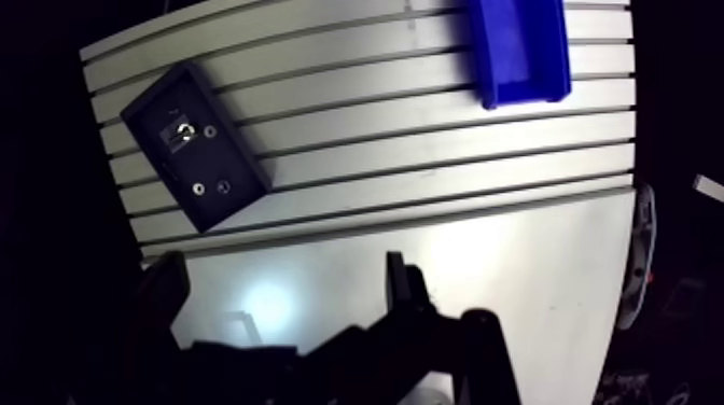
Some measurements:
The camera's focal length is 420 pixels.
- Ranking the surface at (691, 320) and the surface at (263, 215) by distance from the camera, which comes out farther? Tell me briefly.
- The surface at (691, 320).
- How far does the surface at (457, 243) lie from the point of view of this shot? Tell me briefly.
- Close to 0.573 m.
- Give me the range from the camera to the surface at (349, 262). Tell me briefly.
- Depth: 0.588 m.
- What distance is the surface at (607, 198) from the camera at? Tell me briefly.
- Estimated at 0.540 m.
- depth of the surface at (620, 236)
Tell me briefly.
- Roughly 0.563 m.
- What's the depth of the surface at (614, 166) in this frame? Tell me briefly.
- Roughly 0.530 m from the viewpoint.
